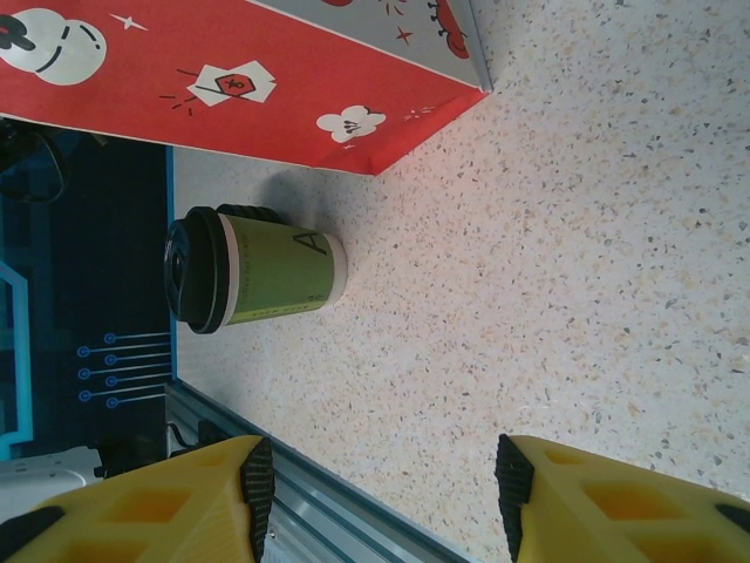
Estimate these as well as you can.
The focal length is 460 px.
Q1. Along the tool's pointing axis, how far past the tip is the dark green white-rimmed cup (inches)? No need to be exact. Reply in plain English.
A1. 8 in forward.

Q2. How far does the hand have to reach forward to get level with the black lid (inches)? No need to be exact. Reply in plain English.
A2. The black lid: 8 in.

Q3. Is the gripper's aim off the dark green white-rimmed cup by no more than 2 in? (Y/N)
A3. N

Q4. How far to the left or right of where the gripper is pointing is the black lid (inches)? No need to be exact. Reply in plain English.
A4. That's 5 in to the left.

